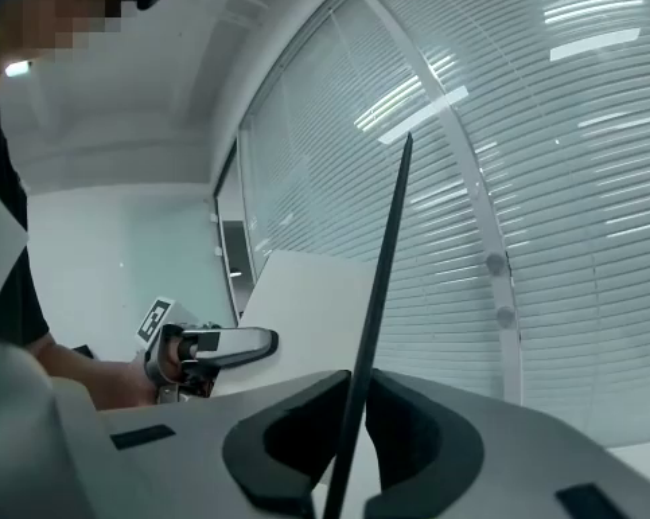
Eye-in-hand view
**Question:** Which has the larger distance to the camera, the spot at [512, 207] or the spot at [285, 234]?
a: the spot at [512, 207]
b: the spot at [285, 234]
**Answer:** b

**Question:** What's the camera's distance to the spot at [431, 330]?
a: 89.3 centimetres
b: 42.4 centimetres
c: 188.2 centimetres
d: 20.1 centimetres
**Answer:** b

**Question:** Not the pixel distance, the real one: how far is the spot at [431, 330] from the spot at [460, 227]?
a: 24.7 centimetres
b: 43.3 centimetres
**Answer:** a

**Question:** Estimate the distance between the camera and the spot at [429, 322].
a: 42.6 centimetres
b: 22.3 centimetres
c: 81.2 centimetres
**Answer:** a

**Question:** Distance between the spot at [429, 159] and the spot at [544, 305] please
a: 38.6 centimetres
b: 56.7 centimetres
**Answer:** a

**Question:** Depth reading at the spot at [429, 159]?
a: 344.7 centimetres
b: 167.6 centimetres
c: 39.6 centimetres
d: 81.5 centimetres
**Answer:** c

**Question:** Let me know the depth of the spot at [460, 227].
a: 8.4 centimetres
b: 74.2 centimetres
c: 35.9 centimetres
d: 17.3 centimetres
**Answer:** c

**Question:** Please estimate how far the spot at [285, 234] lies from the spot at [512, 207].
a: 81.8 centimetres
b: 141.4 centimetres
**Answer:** a

